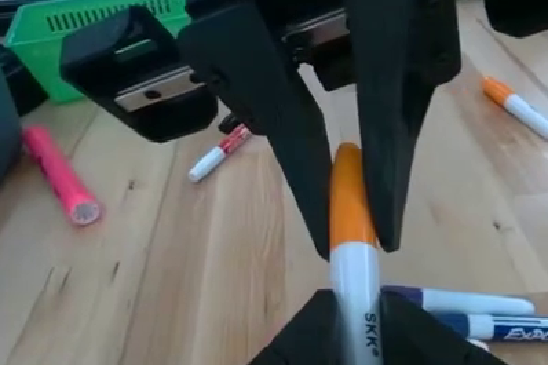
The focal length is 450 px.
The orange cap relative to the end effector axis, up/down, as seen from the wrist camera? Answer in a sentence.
Looking through the wrist camera, the vertical separation between the gripper's forward line and the orange cap is 2.0 cm up.
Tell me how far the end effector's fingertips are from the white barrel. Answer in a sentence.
The white barrel is located 1.2 cm from the end effector's fingertips.
